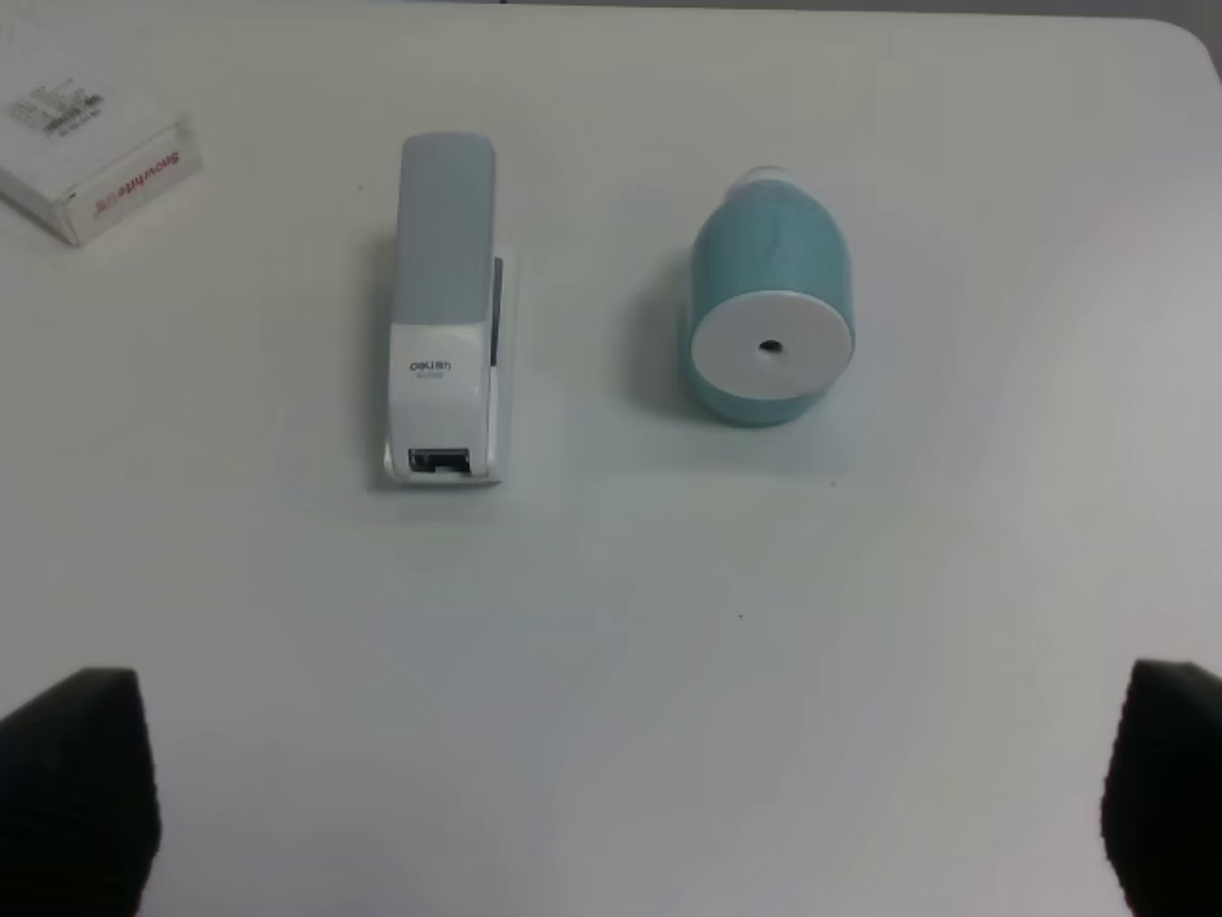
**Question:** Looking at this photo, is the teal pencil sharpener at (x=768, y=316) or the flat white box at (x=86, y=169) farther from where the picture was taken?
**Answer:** Looks like the flat white box.

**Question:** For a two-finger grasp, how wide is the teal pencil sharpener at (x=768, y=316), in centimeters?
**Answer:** About 5.8 centimeters.

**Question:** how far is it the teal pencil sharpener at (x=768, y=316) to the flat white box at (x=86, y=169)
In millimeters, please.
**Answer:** approx 319 millimeters

